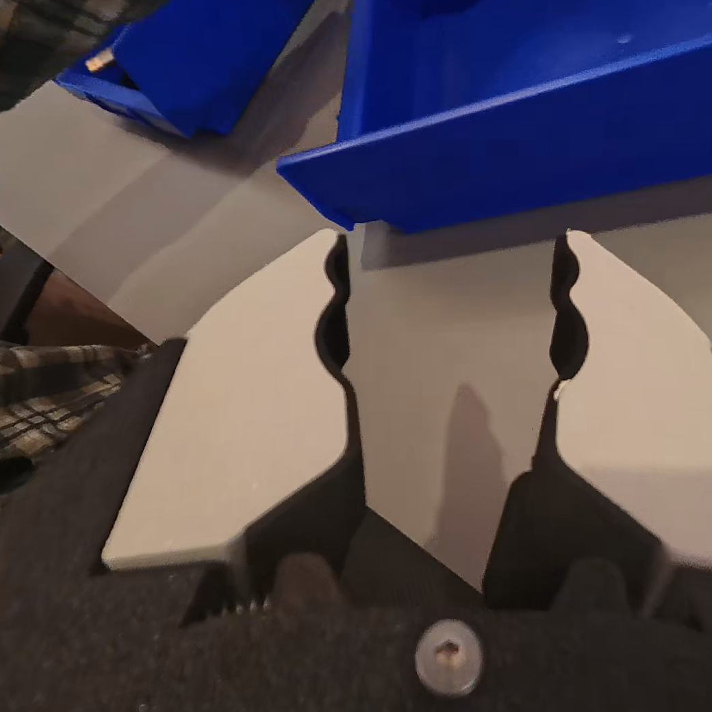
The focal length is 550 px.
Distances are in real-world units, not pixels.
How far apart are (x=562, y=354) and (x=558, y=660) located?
6.2 cm

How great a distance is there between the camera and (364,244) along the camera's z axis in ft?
1.076

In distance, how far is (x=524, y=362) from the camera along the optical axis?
0.826ft

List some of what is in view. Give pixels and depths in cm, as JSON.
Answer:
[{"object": "large empty blue bin", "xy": [685, 75], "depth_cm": 14.9}]

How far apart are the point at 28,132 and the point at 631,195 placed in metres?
0.655

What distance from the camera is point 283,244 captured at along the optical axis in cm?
36.8

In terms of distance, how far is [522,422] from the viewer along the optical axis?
0.246 metres

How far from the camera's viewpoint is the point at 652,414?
0.244ft

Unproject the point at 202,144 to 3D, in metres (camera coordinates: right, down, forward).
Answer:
(-0.120, -0.174, 0.454)

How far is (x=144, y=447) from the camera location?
0.266ft

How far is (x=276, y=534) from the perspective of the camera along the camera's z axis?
0.232ft

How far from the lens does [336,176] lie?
0.241 meters

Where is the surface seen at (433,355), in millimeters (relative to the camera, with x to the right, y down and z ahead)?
(41, -2, 281)
